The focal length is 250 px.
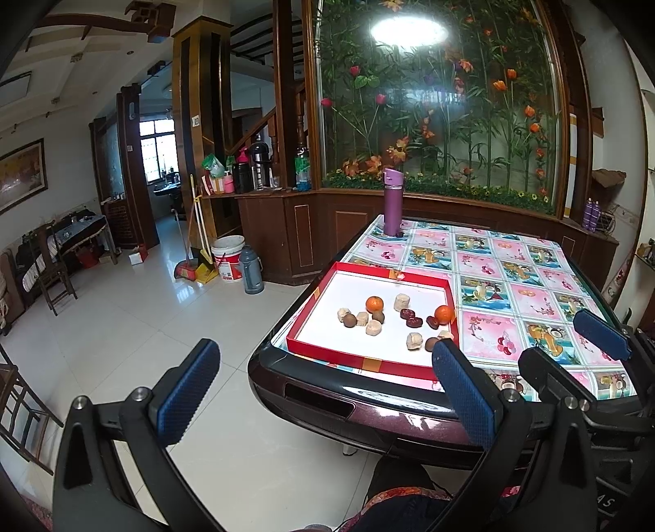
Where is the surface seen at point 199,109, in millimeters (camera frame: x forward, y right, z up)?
(1613, -1050, 1357)

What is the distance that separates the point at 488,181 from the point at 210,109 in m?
2.267

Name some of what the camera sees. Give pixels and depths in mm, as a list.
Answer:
- shallow red tray (356, 362): 338 mm
- table (532, 294): 460 mm
- purple bottle (392, 202): 766 mm
- bucket (228, 258): 1949 mm

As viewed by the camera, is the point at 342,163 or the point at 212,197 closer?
the point at 342,163

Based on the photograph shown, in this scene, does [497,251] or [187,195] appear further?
[187,195]

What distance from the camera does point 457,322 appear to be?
382mm

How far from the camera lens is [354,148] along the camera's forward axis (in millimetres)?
1559

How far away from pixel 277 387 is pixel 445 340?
11.95 inches

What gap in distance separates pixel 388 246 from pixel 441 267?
0.182m

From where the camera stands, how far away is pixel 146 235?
9.637 ft

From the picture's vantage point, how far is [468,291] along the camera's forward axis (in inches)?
19.77

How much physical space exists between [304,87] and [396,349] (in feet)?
5.987

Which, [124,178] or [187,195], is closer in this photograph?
[187,195]

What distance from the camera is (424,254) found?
68.3 centimetres

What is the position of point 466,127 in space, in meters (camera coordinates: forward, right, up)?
(1.224, 0.906, 0.906)

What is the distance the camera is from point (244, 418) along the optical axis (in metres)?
0.954

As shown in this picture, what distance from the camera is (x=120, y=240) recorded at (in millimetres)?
2998

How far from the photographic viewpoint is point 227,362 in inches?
49.97
